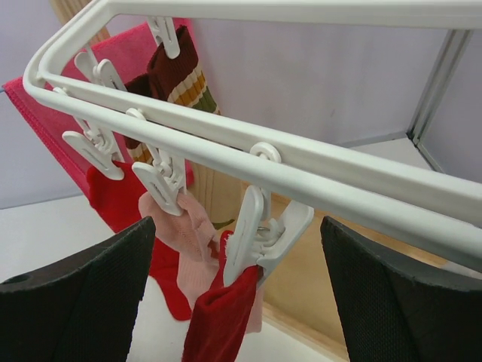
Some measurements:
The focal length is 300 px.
remaining gripper advance to the clip at (x=163, y=179) (millimeters):
40
lateral correction for the clip at (x=163, y=179):
left
